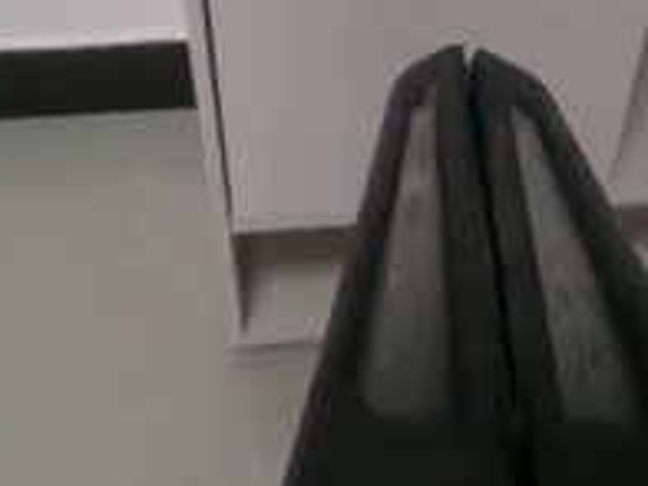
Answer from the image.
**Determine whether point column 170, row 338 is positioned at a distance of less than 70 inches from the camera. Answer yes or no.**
Yes

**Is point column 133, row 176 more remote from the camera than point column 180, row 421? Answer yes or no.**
Yes

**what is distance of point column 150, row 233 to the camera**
37.5 inches, roughly.

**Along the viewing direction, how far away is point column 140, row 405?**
I'd say 33.9 inches.

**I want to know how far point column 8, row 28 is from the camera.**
38.0 inches from the camera.

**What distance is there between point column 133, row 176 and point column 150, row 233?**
Looks like 2.6 inches.

